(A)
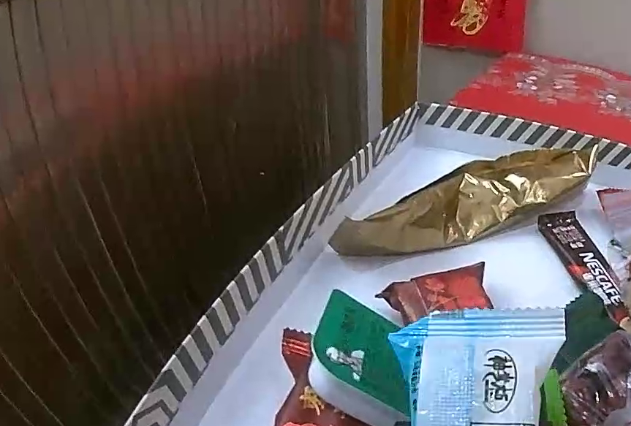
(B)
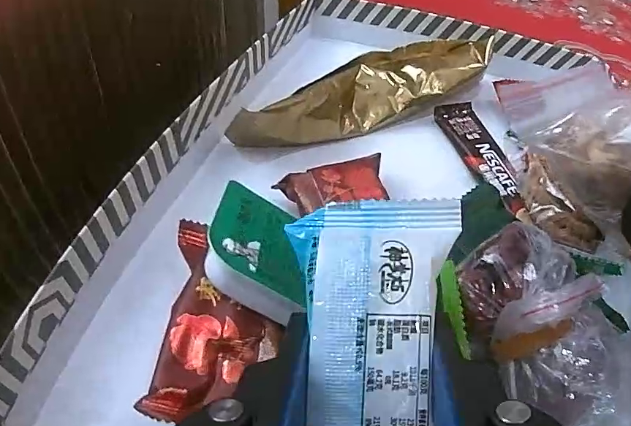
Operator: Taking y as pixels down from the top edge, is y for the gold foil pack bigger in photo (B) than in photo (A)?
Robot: no
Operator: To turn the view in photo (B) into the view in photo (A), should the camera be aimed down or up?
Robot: up
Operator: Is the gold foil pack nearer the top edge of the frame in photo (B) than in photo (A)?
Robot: yes
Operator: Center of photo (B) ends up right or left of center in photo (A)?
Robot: right
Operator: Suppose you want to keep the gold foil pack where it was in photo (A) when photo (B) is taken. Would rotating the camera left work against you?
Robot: no
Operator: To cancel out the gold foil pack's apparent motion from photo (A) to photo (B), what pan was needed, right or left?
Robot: left
